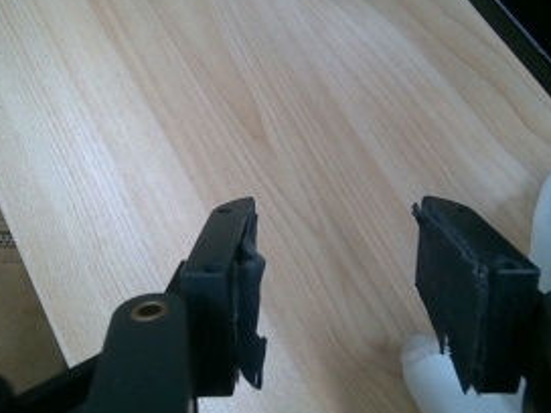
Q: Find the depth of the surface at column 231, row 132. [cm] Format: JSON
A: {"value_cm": 20.8}
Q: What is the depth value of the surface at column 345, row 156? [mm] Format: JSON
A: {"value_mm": 199}
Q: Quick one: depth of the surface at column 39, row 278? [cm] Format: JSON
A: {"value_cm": 20.1}
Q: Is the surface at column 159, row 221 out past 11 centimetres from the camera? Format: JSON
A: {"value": true}
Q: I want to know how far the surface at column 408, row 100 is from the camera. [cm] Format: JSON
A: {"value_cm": 20.3}
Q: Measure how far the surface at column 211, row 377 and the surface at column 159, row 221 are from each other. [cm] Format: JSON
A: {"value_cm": 13.3}
